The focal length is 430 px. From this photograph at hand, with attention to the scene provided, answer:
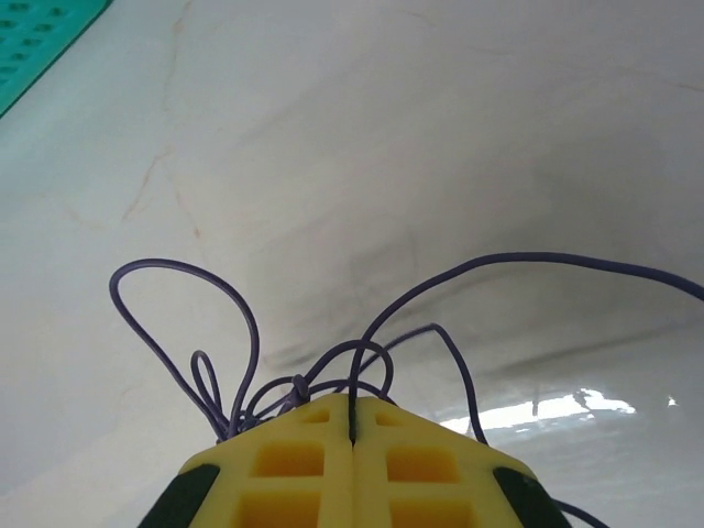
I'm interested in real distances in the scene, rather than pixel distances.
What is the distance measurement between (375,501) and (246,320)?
119 millimetres

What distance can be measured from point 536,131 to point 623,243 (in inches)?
1.39

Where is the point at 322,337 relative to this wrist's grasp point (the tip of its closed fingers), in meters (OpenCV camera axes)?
(-0.011, -0.008, 0.058)

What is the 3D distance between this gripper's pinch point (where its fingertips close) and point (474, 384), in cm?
5.1

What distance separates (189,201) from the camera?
0.17 meters

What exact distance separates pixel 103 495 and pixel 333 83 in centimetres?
25.2

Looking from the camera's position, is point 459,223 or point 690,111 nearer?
point 690,111

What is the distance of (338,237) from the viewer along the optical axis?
14.2 centimetres

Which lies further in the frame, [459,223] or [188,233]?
[188,233]

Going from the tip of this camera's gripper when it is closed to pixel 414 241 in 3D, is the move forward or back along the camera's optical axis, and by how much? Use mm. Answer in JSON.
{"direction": "forward", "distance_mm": 36}

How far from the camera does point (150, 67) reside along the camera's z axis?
0.17 meters

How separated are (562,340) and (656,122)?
57 mm

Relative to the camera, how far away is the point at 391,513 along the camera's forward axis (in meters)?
0.06

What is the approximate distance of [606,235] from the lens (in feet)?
0.35

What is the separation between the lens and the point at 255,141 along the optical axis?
151 millimetres

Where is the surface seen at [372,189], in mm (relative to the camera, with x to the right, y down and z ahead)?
(7, -23, 134)

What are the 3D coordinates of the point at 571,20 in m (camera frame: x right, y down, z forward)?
(0.053, -0.058, 0.102)

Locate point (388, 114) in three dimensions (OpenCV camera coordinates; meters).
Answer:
(0.011, -0.044, 0.127)

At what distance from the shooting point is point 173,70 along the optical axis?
16.3cm

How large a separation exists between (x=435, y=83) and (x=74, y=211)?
0.18 metres

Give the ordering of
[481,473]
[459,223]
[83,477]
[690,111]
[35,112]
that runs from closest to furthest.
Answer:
[481,473] < [690,111] < [459,223] < [35,112] < [83,477]

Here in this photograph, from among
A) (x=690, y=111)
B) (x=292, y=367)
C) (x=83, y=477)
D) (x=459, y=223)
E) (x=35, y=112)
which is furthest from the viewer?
(x=83, y=477)

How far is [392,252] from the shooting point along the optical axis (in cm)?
13.4

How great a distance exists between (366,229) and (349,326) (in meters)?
0.03

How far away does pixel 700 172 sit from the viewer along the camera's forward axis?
96 mm

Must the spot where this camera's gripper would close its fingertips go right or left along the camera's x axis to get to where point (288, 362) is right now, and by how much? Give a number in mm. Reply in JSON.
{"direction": "left", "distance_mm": 24}
